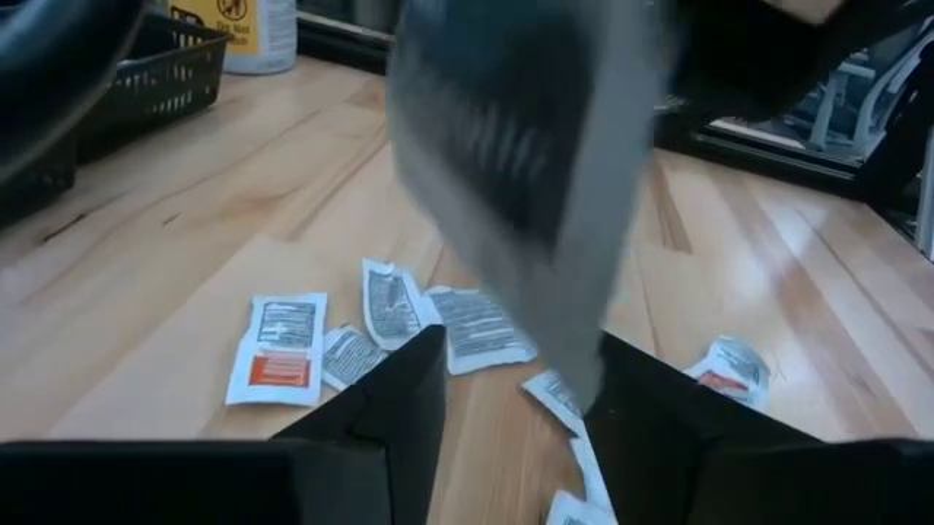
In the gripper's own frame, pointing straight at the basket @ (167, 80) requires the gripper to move up.
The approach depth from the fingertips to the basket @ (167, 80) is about 229 millimeters.
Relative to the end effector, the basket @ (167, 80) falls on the left.
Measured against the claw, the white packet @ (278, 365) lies left.
